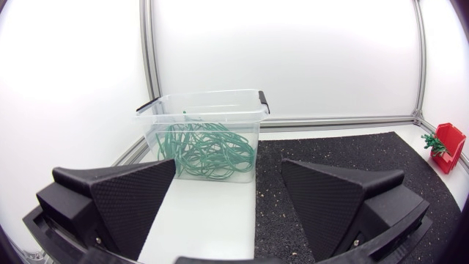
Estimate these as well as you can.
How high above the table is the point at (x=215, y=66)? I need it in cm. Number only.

23.3

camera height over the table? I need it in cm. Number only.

26.7

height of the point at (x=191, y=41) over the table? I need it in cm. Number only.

33.8

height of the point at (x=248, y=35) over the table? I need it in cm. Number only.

33.6

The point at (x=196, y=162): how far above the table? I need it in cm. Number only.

6.0

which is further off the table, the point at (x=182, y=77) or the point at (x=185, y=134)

point at (x=182, y=77)

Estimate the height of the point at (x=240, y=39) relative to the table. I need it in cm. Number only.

32.5

